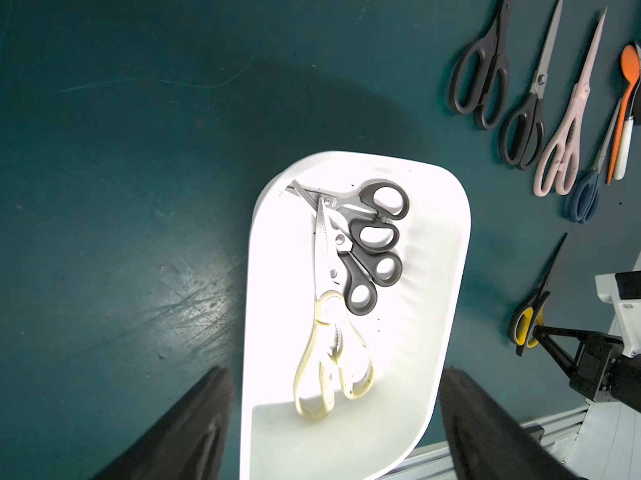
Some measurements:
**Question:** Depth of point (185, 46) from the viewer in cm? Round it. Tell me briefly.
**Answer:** The camera is separated from point (185, 46) by 16 cm.

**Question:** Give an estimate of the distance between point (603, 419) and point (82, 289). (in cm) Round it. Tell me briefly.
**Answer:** The actual distance between point (603, 419) and point (82, 289) is close to 94 cm.

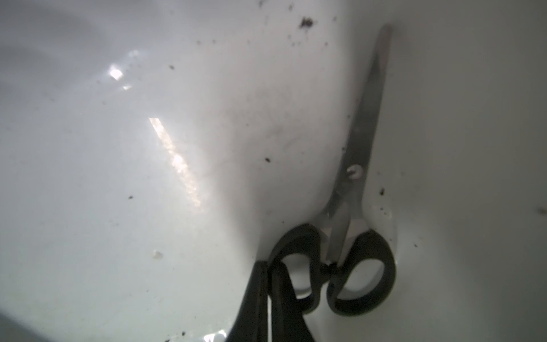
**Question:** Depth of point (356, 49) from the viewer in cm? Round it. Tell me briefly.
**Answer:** The camera is separated from point (356, 49) by 6 cm.

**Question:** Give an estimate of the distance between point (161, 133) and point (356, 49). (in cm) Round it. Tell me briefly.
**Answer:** The actual distance between point (161, 133) and point (356, 49) is close to 7 cm.

